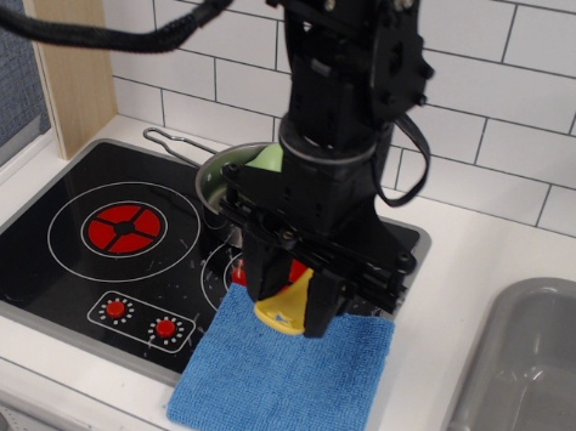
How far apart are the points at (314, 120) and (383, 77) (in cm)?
3.5
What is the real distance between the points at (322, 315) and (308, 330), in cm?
2.0
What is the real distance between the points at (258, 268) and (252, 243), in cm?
1.5
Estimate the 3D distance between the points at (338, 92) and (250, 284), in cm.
12.8
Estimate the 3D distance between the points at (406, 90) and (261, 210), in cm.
9.4
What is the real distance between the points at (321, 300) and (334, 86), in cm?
10.8
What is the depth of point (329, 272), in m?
0.331
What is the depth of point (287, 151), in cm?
29.7
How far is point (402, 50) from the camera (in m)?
0.263
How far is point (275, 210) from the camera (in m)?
0.335
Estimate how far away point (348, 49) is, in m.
0.280
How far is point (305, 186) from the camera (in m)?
0.313
